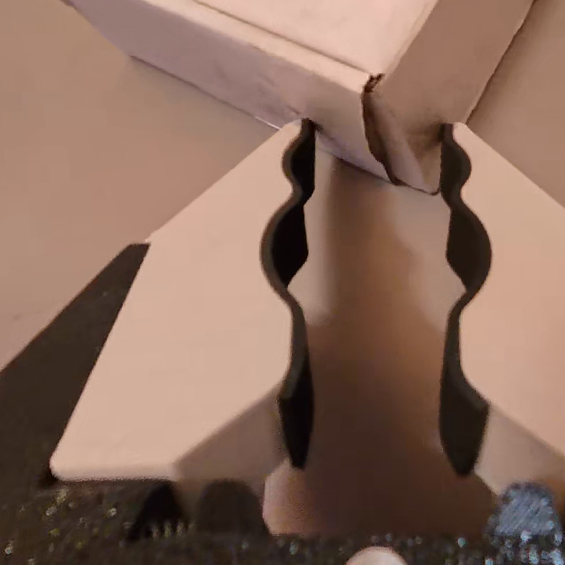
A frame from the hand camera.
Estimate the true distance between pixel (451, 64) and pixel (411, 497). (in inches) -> 4.1 inches.
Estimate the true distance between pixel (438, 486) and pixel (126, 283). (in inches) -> 3.6 inches.
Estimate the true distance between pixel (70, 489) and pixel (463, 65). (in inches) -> 4.6 inches.
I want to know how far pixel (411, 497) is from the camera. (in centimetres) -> 14.4 centimetres.
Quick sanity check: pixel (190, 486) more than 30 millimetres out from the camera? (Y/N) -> Y.
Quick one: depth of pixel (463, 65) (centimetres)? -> 13.2 centimetres.
